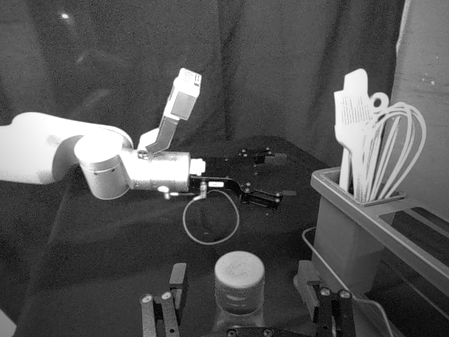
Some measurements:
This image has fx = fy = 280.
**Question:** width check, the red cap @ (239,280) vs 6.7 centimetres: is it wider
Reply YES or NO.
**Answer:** NO

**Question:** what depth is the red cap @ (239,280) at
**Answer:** 15.0 centimetres

